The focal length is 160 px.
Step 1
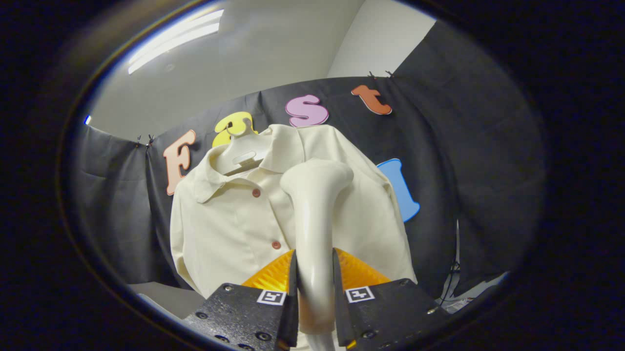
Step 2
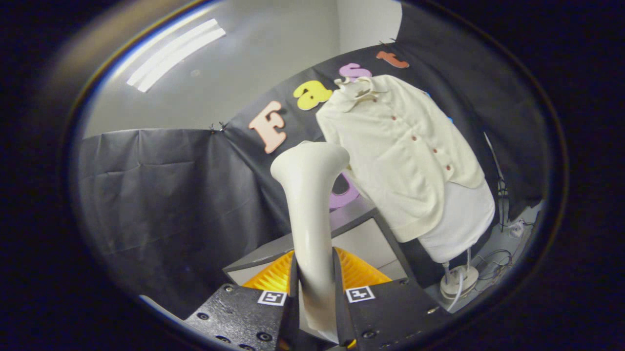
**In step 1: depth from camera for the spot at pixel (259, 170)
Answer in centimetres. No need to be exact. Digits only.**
25

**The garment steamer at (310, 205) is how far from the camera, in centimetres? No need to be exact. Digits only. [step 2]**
13

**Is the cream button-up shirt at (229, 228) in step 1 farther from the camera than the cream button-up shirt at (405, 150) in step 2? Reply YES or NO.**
NO

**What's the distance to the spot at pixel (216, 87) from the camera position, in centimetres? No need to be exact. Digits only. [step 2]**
128

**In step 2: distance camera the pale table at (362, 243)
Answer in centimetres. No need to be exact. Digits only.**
30

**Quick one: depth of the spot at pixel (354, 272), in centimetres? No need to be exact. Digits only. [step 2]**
9

